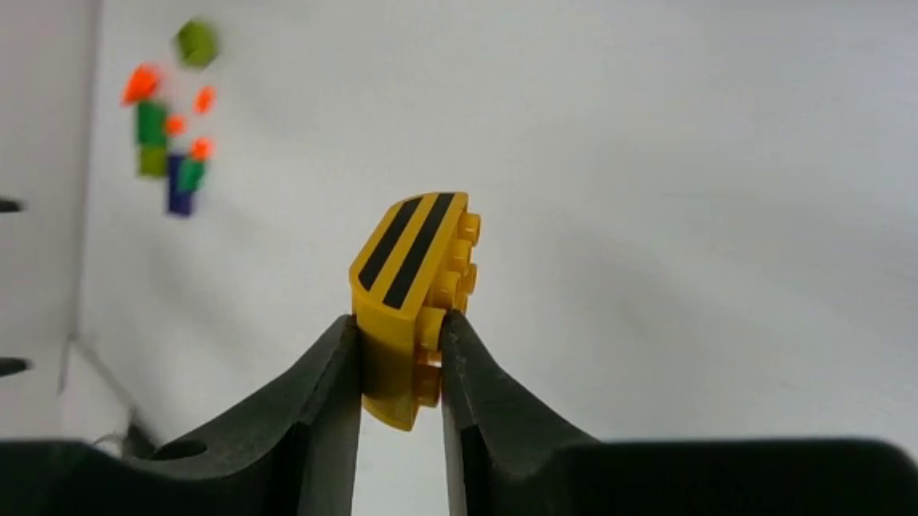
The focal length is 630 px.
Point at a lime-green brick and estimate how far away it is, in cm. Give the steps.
Location: (195, 40)
Edges: (196, 19), (196, 67)
Span in pixels = 67 - 19 = 48 px
Real span: about 4.2 cm
Distance from the camera = focal length * real span / span in pixels = 630 * 4.2 / 48 = 55.1 cm
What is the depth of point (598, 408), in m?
0.355
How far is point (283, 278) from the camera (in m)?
0.538
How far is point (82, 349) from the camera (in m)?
0.852
